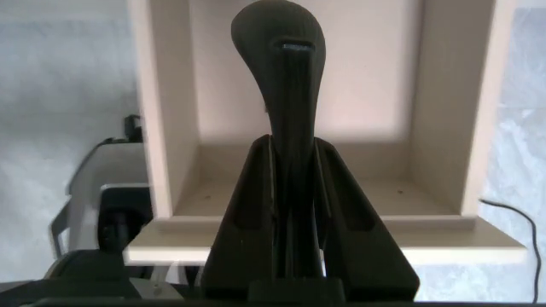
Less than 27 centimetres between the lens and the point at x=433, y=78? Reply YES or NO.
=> NO.
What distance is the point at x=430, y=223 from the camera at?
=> 31.0 centimetres.
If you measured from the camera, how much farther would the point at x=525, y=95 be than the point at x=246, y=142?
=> 36.3 centimetres.
